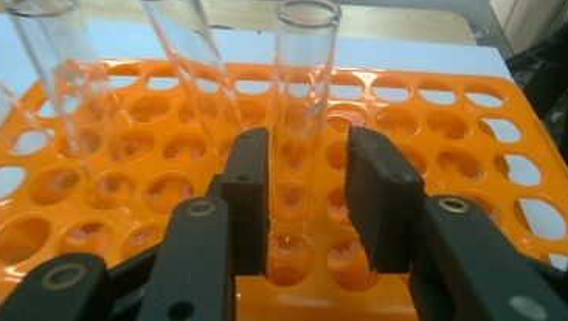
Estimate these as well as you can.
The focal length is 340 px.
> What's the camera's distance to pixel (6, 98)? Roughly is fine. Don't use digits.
Thirteen centimetres.
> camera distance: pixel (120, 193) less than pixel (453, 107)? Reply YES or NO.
YES.
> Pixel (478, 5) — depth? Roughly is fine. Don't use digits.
One hundred seventy-seven centimetres.
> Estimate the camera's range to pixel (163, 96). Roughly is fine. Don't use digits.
Sixteen centimetres.
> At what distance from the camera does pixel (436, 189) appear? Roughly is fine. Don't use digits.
Thirteen centimetres.
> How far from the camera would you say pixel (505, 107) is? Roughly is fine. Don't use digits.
Sixteen centimetres.
